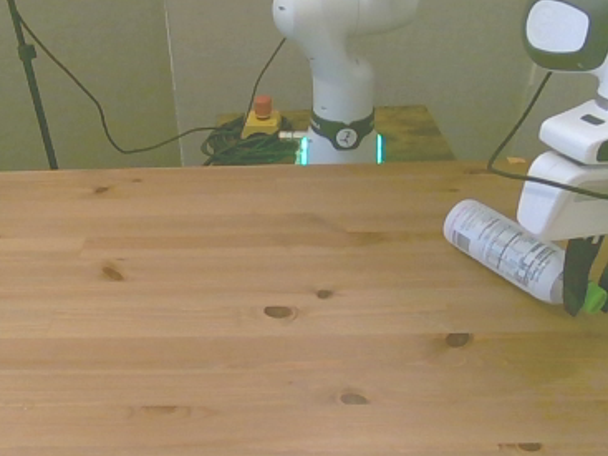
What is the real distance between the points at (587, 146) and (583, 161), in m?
0.01
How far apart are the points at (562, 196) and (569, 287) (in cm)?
13.4
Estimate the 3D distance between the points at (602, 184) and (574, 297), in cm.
12.8
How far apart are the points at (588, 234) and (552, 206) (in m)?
0.07
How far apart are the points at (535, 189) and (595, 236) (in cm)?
8.5
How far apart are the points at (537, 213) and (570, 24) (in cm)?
16.7
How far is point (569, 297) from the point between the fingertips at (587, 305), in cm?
2.6
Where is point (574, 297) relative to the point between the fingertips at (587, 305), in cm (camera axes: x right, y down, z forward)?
-2.2, -1.0, -1.6
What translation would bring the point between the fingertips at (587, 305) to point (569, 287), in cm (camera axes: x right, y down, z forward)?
-2.4, -2.0, -1.2
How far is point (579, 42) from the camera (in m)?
0.56
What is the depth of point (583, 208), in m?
0.57
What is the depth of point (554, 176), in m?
0.56
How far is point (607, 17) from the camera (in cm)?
54.1
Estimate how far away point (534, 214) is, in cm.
57.4
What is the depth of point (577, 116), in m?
0.57
